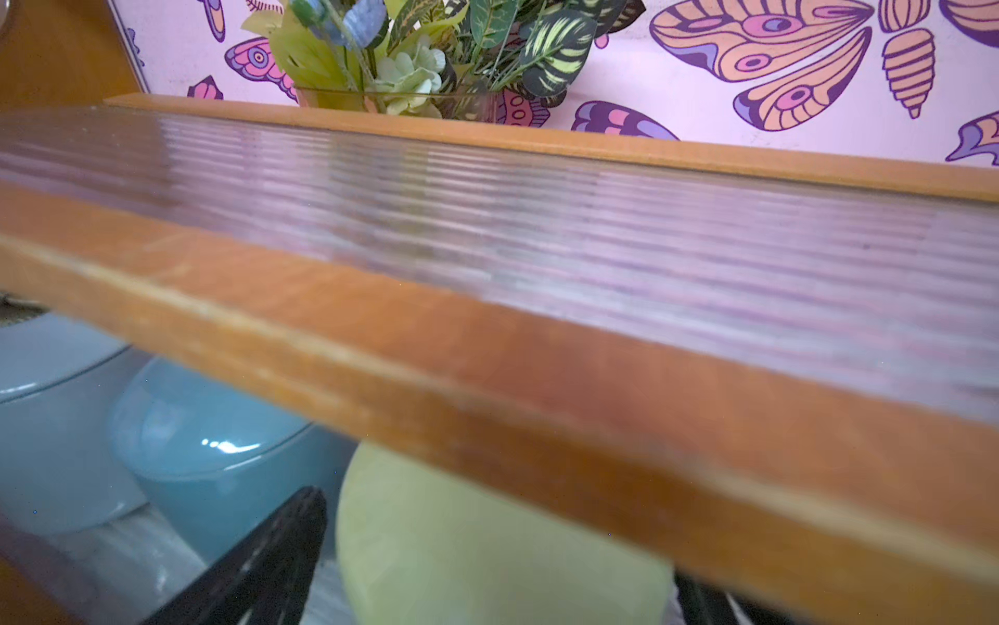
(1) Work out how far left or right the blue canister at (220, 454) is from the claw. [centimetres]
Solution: left by 8.4
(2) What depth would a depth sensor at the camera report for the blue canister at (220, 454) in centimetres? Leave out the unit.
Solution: 10.8
